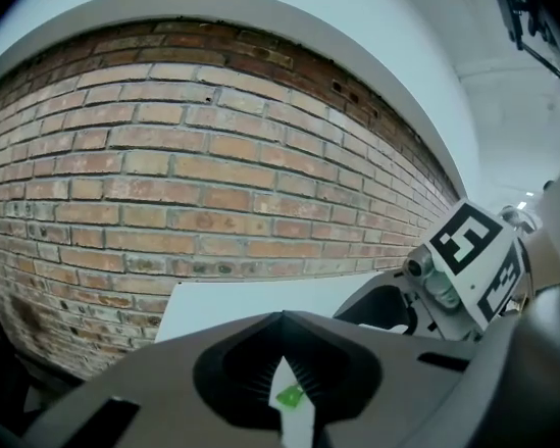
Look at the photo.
further back: the point at (405, 204) or the point at (349, 357) = The point at (405, 204)
the point at (357, 190) depth estimate = 48.6 cm
distance the point at (357, 190) to the point at (320, 105) = 28.8 cm
depth to the point at (320, 105) = 38.6 cm
the point at (391, 341) depth = 4.6 cm
